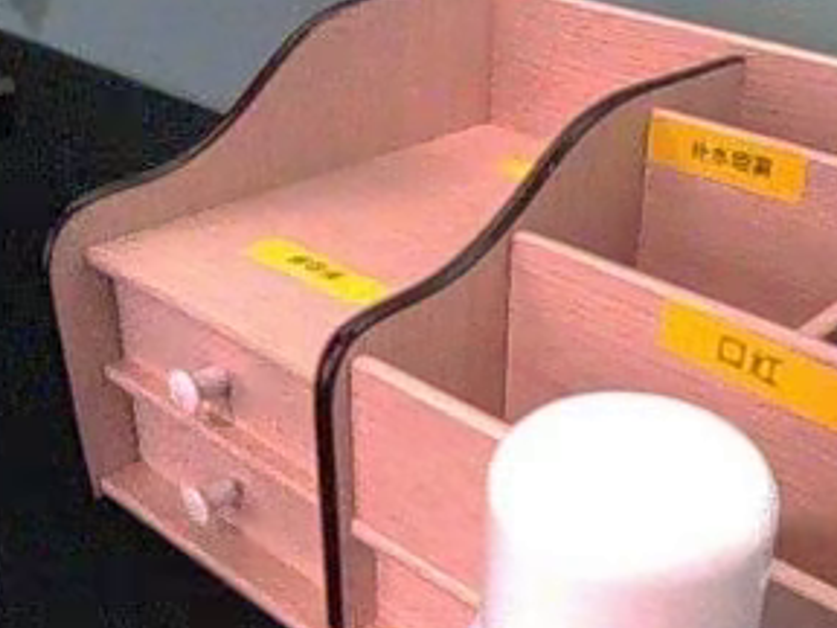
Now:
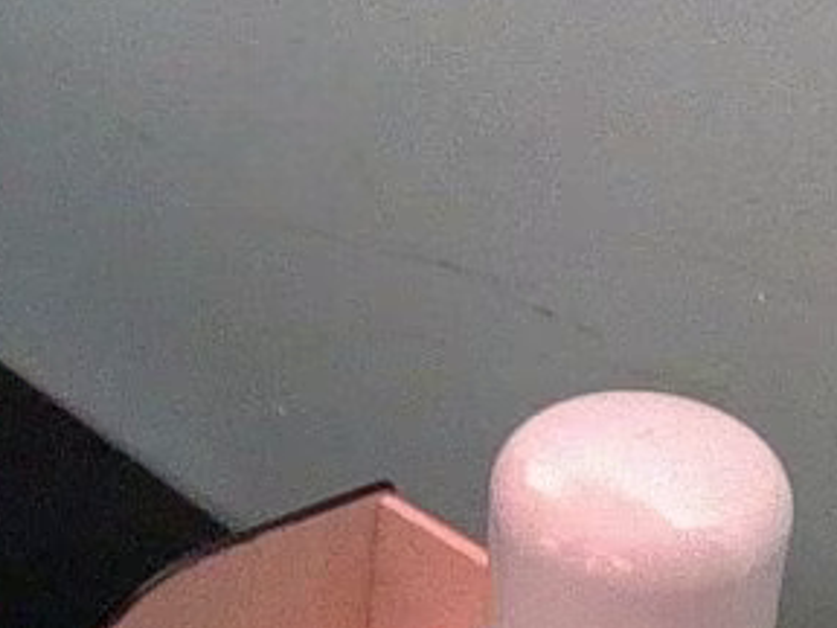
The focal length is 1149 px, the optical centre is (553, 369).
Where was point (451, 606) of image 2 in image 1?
[565, 62]
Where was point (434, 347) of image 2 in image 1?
out of view
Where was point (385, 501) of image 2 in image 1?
out of view
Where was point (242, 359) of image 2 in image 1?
out of view
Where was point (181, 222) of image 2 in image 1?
out of view
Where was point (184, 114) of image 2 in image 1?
out of view
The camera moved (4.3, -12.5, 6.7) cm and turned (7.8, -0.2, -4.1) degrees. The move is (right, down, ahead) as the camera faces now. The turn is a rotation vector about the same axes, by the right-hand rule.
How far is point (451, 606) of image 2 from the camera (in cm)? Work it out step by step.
In image 1: (565, 62)
Lens distortion: small
With the camera's turn undone = (565, 62) rotated by (-7.8, 0.2, 4.1) degrees = (584, 226)
Disparity in y = 226 - 606 = -380 px
Pixels from centre = 226 - 369 = -143 px
Depth = (focal length * move down - pixels from centre * move ahead) / disparity = (1149 * (-12.5) - (-143) * 6.7) / (-380) = (-14362.5 - (-958.1)) / (-380) = -13404.4 / (-380) = 35.3 cm
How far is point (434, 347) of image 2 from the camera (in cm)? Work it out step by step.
In image 1: out of view, so can't triangulate
Depth by eye ~ 46.5 cm
